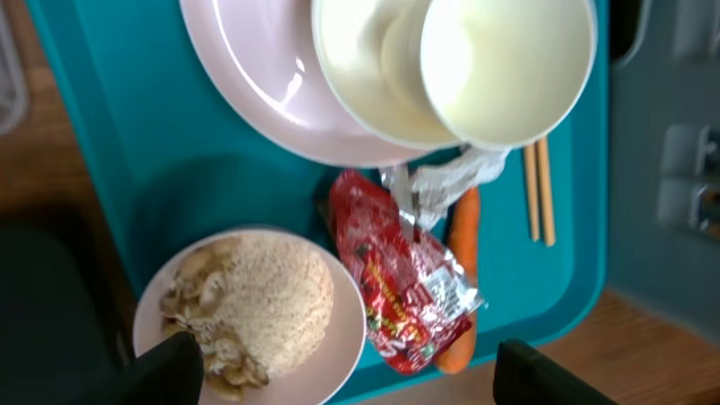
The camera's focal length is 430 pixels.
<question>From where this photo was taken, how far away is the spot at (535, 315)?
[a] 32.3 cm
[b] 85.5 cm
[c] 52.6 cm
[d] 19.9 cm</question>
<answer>[a]</answer>
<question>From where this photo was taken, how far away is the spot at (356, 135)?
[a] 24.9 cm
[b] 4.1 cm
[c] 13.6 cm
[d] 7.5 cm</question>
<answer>[a]</answer>
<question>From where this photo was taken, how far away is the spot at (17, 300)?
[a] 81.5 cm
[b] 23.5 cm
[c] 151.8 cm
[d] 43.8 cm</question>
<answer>[b]</answer>
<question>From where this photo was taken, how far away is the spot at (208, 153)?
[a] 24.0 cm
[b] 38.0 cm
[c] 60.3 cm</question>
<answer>[a]</answer>
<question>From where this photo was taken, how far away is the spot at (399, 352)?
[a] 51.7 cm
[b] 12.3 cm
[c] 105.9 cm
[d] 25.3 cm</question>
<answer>[d]</answer>
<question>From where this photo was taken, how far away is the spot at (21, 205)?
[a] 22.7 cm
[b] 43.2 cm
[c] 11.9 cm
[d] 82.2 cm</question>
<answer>[a]</answer>
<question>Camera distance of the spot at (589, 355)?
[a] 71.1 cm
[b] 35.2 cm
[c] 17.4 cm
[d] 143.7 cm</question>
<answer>[b]</answer>
